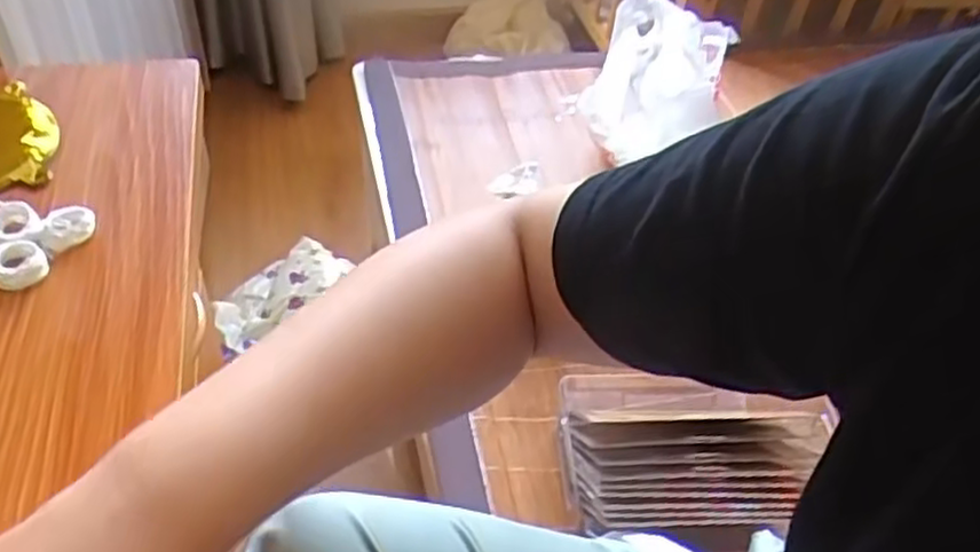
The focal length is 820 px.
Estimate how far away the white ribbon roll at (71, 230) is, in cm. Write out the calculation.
Edges: (40, 231), (94, 231)
Real span ~ 3.1 cm
Span in the image = 94 - 40 = 54 px
Distance from the camera = focal length * real span / span in the image = 820 * 3.1 / 54 = 47.1 cm
